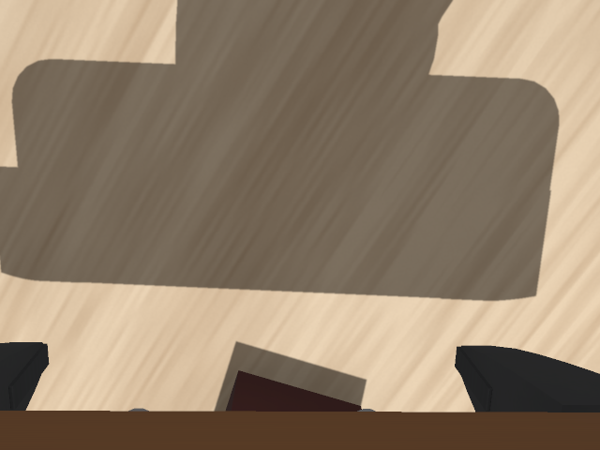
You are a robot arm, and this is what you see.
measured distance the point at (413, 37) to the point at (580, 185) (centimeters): 6
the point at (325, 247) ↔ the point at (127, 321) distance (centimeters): 6
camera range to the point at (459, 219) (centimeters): 16
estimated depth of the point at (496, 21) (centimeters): 15
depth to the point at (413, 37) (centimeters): 15
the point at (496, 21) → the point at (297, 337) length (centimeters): 10
